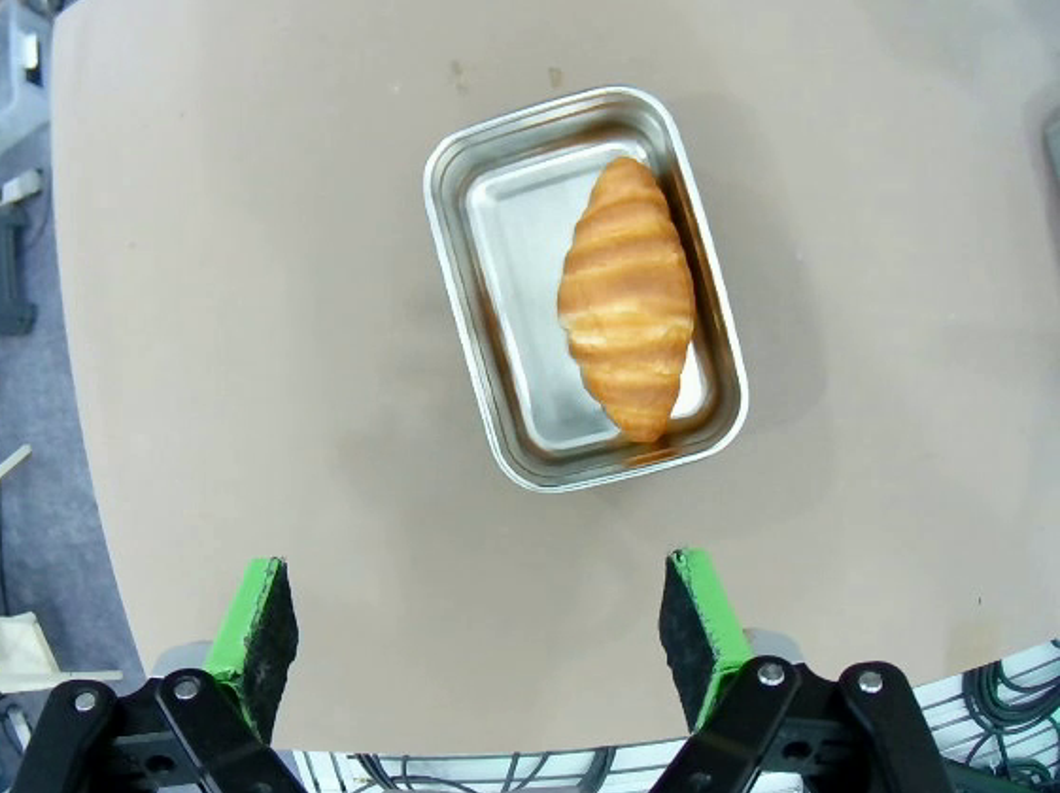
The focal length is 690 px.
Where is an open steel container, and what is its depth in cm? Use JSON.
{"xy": [475, 325], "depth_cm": 34.5}
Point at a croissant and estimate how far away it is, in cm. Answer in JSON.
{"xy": [626, 291], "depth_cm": 32.3}
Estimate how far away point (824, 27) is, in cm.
32.4
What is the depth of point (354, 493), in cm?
41.3
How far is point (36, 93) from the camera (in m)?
1.41
